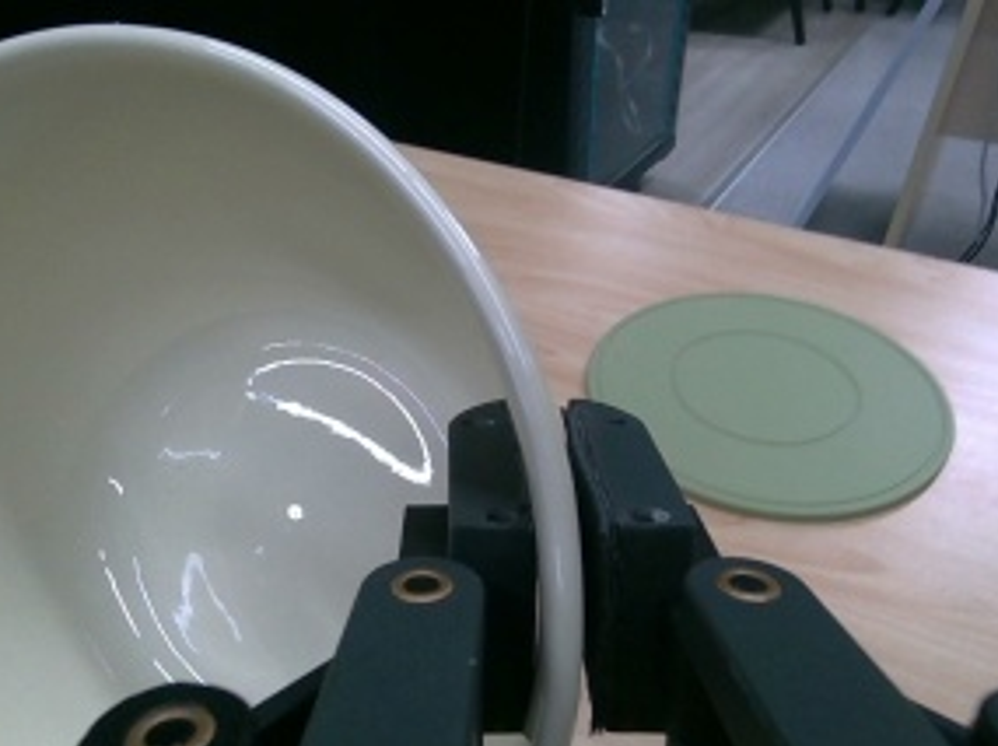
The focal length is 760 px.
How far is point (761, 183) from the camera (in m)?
1.981
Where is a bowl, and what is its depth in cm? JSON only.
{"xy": [127, 323], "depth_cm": 15.0}
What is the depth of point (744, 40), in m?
2.923
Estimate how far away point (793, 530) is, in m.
0.292
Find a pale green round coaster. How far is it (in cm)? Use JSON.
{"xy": [796, 415], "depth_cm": 33.4}
